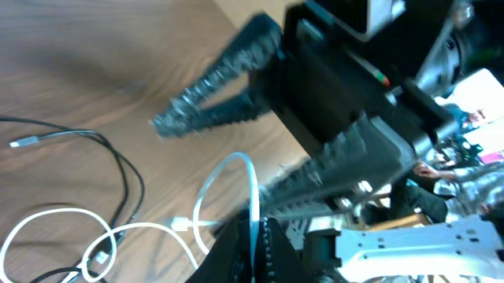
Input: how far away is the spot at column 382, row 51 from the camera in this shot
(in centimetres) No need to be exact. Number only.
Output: 11
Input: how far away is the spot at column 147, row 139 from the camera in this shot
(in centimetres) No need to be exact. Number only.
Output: 47
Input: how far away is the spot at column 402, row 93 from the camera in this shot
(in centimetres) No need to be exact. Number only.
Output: 10
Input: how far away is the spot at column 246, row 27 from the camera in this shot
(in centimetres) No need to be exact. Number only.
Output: 13
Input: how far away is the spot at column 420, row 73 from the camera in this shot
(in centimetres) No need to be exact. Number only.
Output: 10
